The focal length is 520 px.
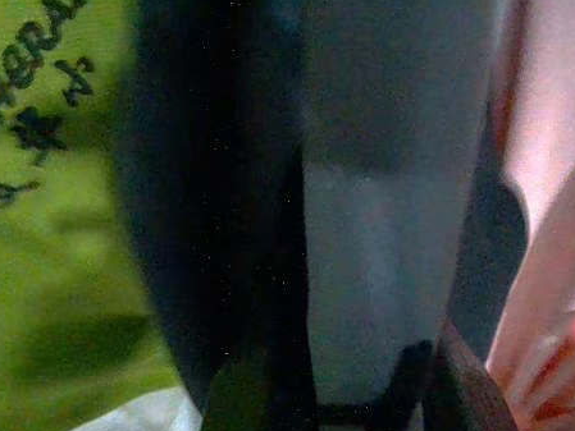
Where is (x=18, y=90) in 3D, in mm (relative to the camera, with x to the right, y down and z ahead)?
(-107, -50, 207)

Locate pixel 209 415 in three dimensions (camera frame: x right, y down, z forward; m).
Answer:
(-0.009, 0.024, 0.061)

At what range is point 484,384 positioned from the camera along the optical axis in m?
0.067

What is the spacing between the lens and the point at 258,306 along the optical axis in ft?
0.228

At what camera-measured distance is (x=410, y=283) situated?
59 mm

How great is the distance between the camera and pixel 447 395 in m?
0.062

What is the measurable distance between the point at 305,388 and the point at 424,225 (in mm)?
25

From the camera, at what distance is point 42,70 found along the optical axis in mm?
207

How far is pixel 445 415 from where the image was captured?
61 millimetres

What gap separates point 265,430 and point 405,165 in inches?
1.32

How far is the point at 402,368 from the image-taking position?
2.41 inches

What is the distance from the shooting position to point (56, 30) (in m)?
0.198

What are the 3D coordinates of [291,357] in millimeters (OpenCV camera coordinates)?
(0, 18, 64)

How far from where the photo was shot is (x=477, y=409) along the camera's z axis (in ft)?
0.202

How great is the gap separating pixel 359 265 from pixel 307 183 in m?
0.011
